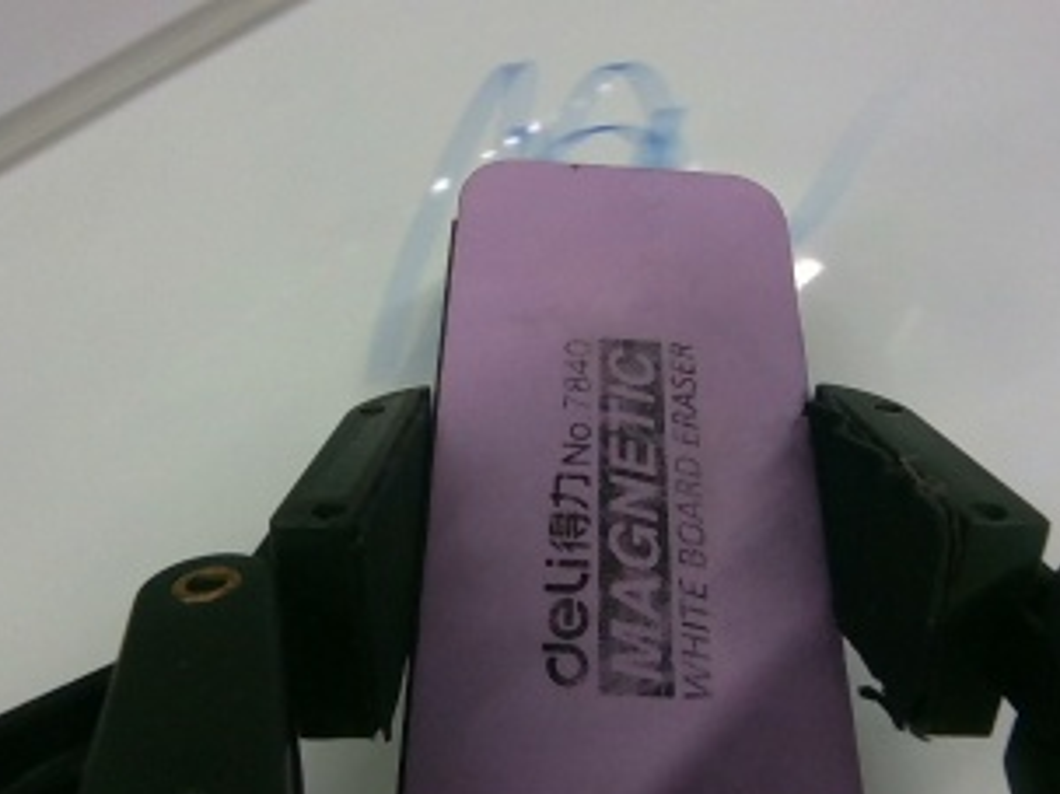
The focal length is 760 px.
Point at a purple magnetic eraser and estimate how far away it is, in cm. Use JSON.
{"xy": [627, 690], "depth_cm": 7.7}
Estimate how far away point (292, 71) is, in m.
0.18
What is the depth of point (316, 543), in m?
0.07
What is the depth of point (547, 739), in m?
0.07
